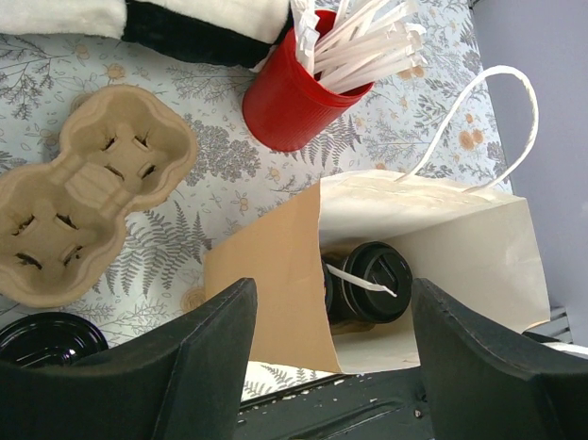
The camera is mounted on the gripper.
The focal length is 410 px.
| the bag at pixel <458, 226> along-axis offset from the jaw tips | 7.4 inches. |
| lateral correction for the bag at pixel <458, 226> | Right. |
